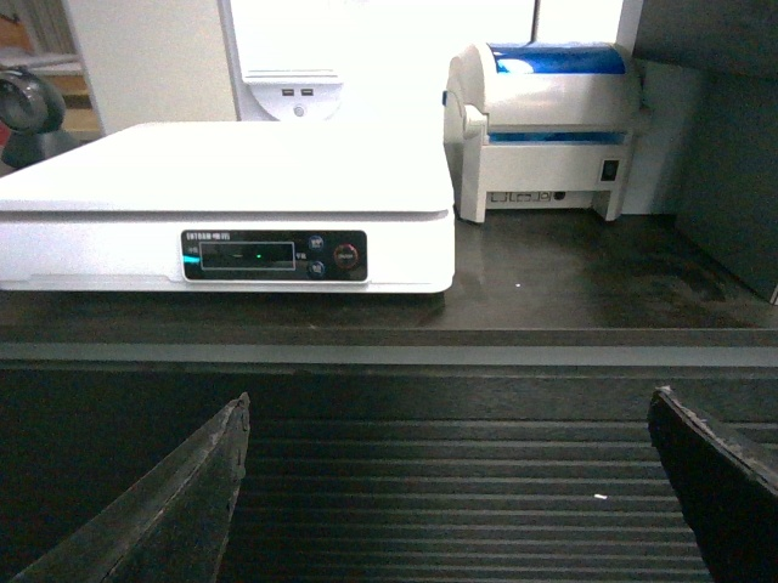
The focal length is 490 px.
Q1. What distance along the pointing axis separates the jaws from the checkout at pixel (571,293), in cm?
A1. 27.4

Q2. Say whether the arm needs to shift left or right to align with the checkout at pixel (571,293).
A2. right

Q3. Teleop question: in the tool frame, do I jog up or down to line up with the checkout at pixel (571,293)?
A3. down

